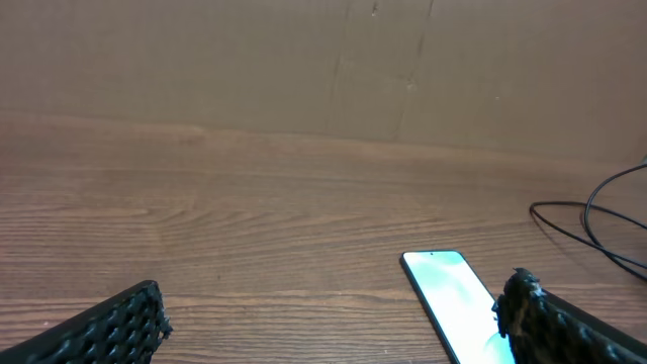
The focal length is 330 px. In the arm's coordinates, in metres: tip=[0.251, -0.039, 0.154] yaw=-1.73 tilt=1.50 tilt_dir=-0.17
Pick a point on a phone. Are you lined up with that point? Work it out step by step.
Phone: at (457, 299)
Spot straight below the gripper: below the picture
Error right in the picture ~ 0.162 m
Error up in the picture ~ 0.155 m
Picture right, in the arm's axes = (cos(yaw), sin(yaw)) = (cos(-1.73), sin(-1.73)) = (-0.159, -0.987)
Picture up, in the arm's axes = (-sin(yaw), cos(yaw)) = (0.987, -0.159)
Move = error right * picture right + error up * picture up = 0.162 * (-0.159, -0.987) + 0.155 * (0.987, -0.159) = (0.127, -0.185) m
New position = tip + move = (0.251, -0.039) + (0.127, -0.185) = (0.378, -0.224) m
Length of the move = sqrt(0.127**2 + (-0.185)**2) = 0.224 m
Lined up (within 0.02 m)? 0.224 >= 0.02, so no
